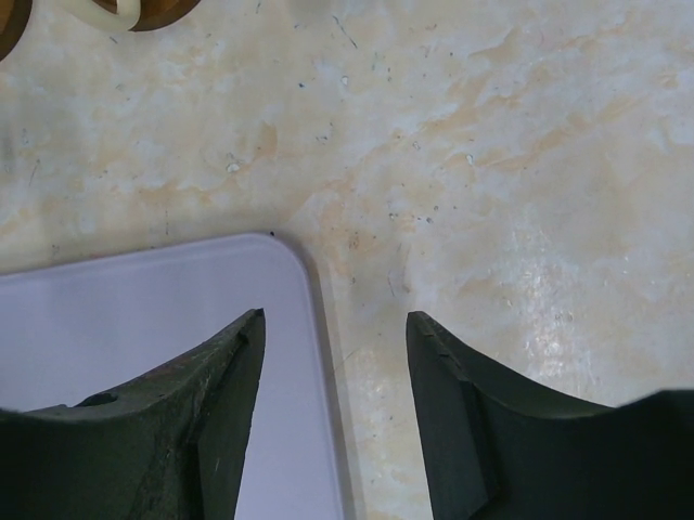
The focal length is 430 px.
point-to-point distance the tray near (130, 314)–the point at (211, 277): 6 centimetres
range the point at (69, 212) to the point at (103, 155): 5 centimetres
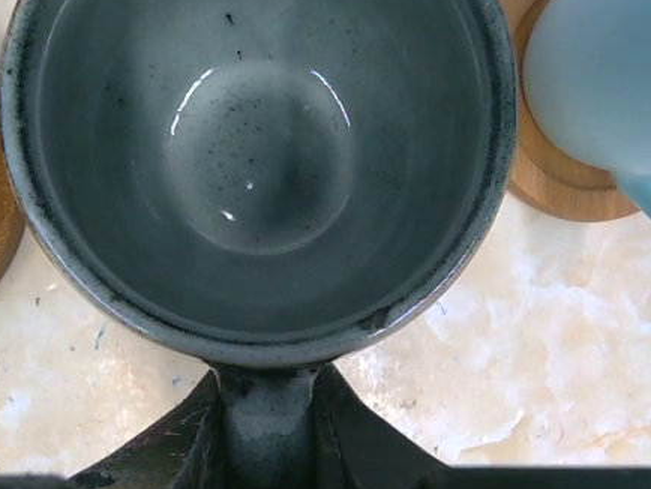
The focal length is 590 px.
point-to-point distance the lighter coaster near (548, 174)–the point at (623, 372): 8 centimetres
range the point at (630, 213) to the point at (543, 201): 3 centimetres
